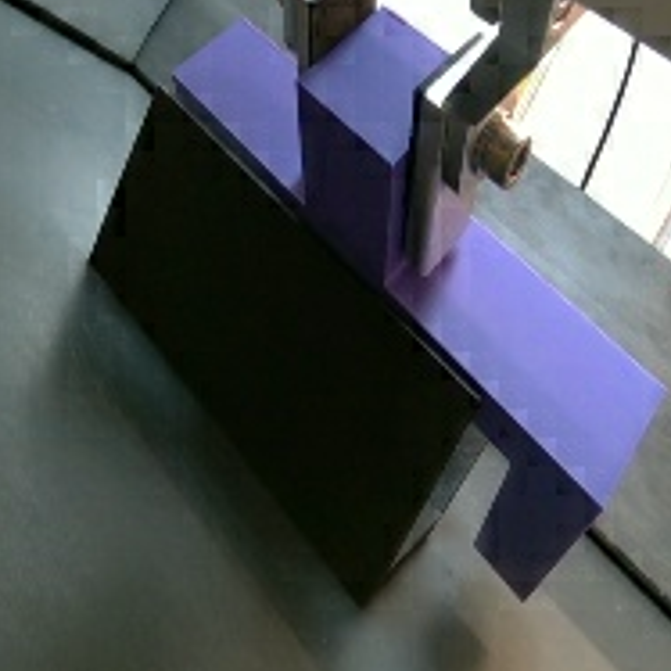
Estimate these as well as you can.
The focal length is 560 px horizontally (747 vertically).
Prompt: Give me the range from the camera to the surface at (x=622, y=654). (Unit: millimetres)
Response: 225 millimetres

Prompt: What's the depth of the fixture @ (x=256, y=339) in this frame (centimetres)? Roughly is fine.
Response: 15 centimetres

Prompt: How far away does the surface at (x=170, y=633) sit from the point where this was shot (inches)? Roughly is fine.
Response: 4 inches

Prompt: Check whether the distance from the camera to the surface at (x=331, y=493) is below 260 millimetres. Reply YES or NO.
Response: YES

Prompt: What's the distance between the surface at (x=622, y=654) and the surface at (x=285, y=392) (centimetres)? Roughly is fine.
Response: 17 centimetres

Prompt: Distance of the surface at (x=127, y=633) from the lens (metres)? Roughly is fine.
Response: 0.09 metres

